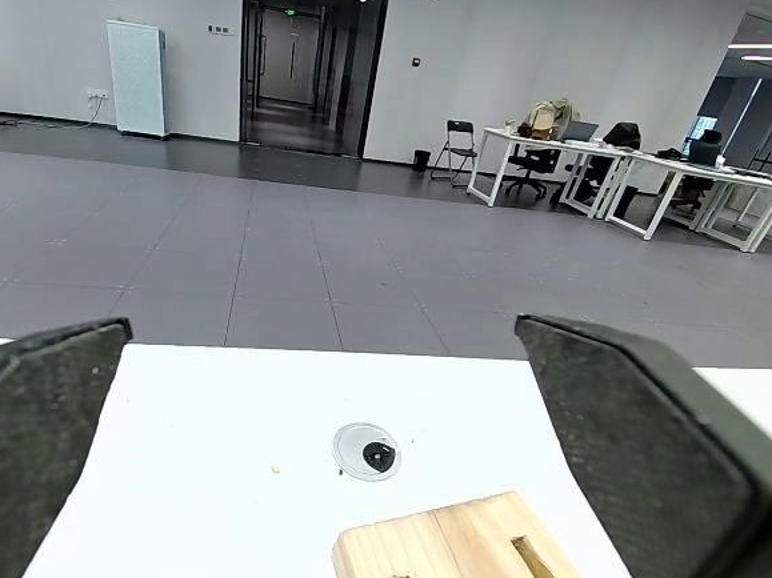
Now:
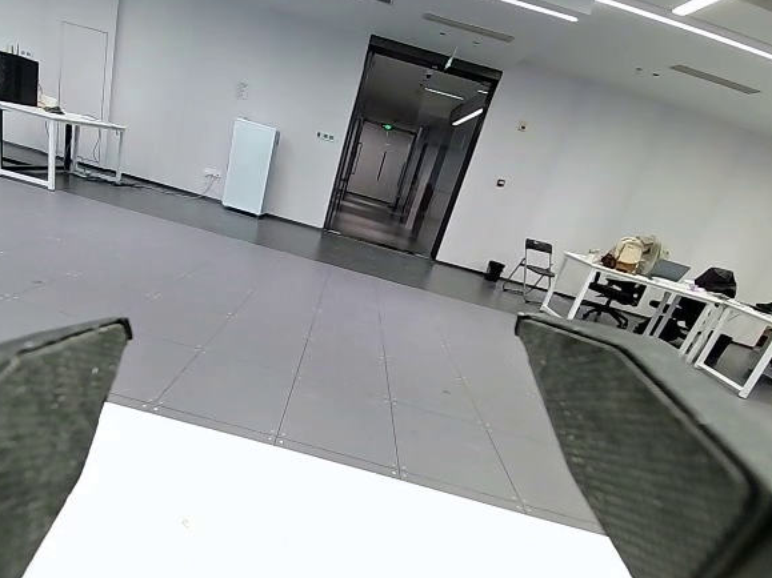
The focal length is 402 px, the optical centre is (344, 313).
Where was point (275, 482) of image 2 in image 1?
[179, 364]
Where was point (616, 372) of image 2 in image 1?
on the gripper
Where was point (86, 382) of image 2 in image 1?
on the gripper
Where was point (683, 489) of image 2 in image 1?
on the gripper
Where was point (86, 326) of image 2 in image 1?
on the gripper
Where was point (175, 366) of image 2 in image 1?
[101, 309]
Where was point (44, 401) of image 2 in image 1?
on the gripper
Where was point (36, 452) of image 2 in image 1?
on the gripper
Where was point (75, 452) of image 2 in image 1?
on the gripper
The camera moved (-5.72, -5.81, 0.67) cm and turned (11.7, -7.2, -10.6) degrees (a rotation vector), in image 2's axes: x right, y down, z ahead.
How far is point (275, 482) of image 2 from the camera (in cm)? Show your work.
Same point in image 1: (179, 364)
Lens distortion: small
Without the rotation = (179, 364) rotated by (-11.7, 7.2, 10.6) degrees = (216, 419)
Shift in y = 419 - 482 = -63 px
Pixels from centre = 419 - 313 = 106 px
Depth = (focal length · move down - pixels from centre · move ahead) / shift = (402 · (-5.81) - 106 · 0.67) / (-63) = (-2335.62 - 71.02) / (-63) = -2406.64 / (-63) = 38.2 cm
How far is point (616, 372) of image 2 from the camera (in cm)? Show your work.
Same point in image 1: it moves with the camera, so can't triangulate
Depth ≈ 6.7 cm
